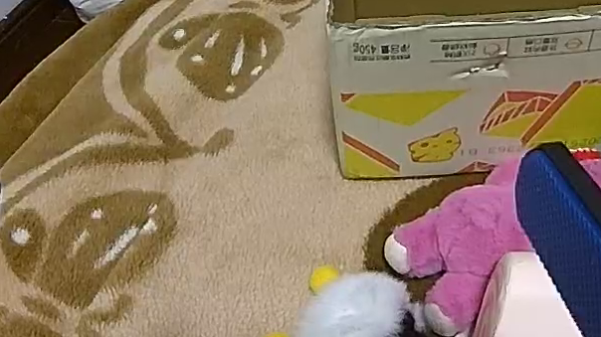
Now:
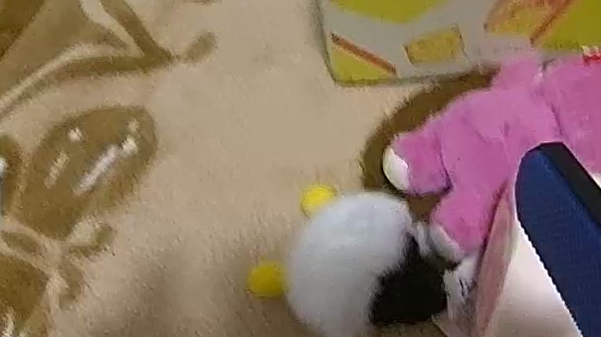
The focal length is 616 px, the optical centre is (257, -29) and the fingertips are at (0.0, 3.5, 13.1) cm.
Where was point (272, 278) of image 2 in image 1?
out of view
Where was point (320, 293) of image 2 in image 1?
out of view
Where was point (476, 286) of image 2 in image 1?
out of view
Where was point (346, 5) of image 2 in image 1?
[357, 108]
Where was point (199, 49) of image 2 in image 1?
[218, 143]
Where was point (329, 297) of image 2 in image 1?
out of view
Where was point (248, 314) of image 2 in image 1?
out of view
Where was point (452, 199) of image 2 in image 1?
[446, 280]
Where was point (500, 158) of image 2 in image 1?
[491, 244]
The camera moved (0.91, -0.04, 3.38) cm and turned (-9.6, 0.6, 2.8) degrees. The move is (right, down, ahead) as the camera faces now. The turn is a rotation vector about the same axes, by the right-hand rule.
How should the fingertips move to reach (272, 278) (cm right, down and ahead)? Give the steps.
Same point in image 1: out of view, so can't triangulate
Depth: about 23.9 cm
Right of the camera: about 0.6 cm
Down from the camera: about 13.1 cm
From the fingertips = (right, down, depth) - fingertips = (0.6, 13.1, 23.9) - (0.0, 3.5, 13.1) = (0.6, 9.6, 10.8) cm
Is that point where the fingertips would close? no
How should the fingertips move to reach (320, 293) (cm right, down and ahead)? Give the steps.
Same point in image 1: out of view, so can't triangulate
Depth: about 20.4 cm
Right of the camera: about 2.3 cm
Down from the camera: about 11.9 cm
From the fingertips = (right, down, depth) - fingertips = (2.3, 11.9, 20.4) - (0.0, 3.5, 13.1) = (2.3, 8.4, 7.3) cm
Is that point where the fingertips would close? no
